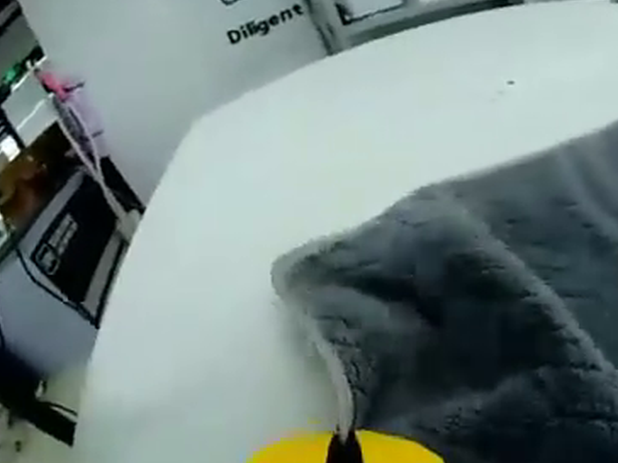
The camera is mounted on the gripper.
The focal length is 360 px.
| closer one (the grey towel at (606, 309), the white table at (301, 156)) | the grey towel |
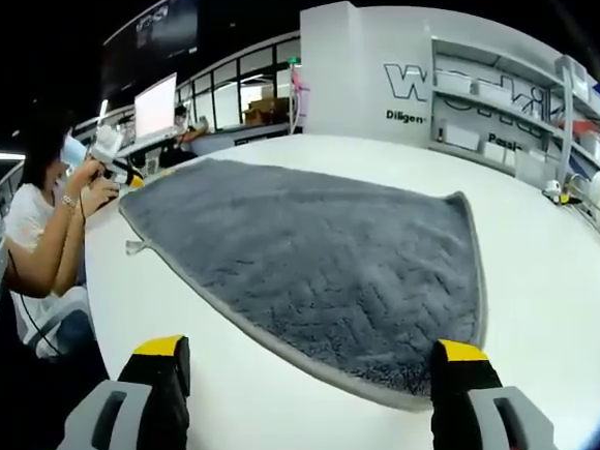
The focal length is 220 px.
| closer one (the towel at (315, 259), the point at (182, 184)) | the towel at (315, 259) |
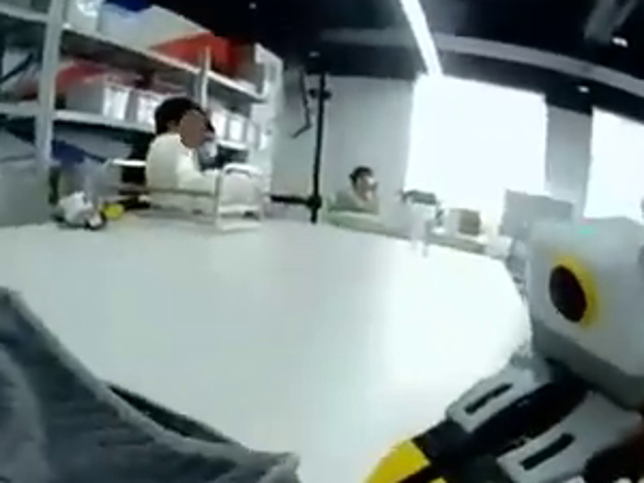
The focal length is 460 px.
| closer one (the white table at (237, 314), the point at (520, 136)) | the white table at (237, 314) |
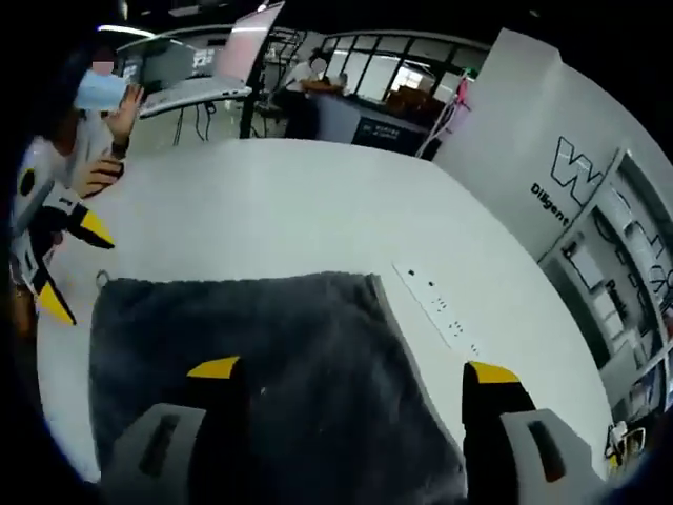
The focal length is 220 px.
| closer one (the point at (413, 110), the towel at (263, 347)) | the towel at (263, 347) |
